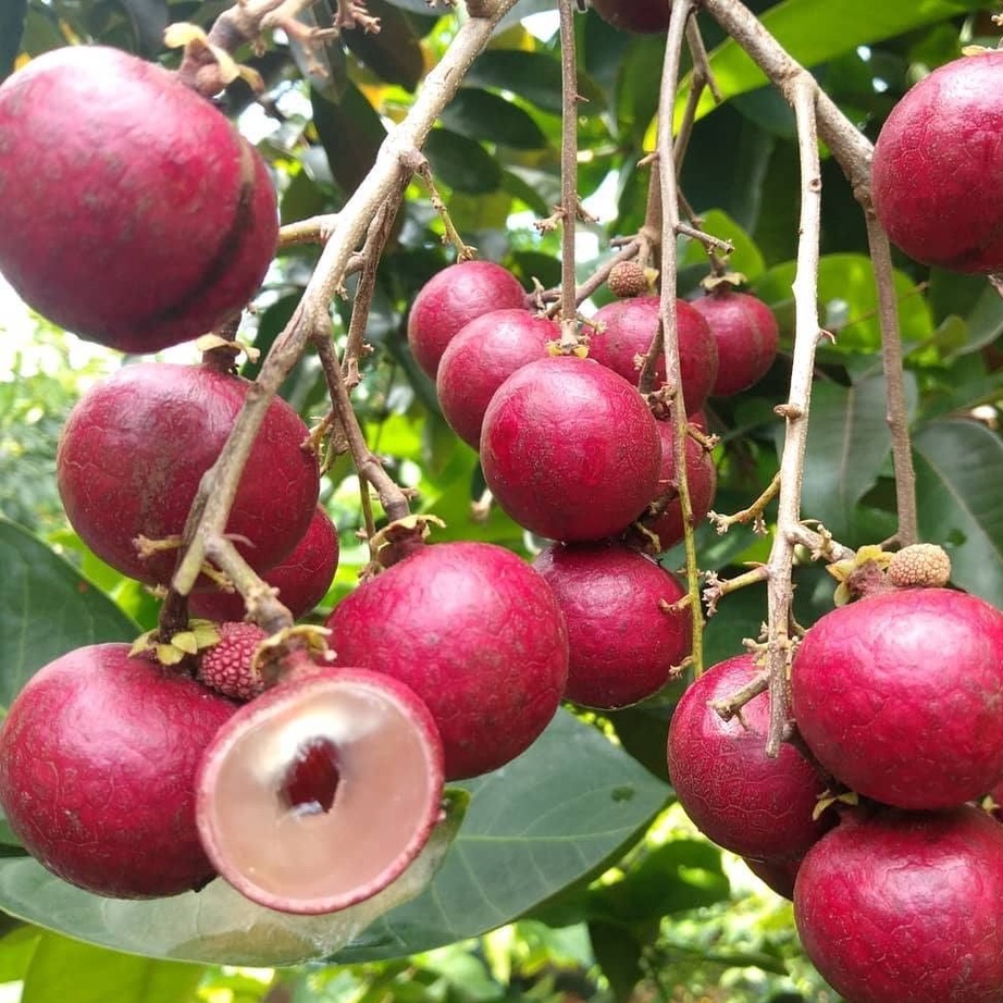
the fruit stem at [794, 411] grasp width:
0.003 m
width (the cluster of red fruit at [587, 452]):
0.057 m
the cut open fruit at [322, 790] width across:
0.024 m
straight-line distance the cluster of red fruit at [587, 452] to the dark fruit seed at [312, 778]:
0.062 m
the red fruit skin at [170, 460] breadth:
0.028 m
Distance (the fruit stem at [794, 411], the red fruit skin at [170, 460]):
0.069 m
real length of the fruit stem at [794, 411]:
0.076 m
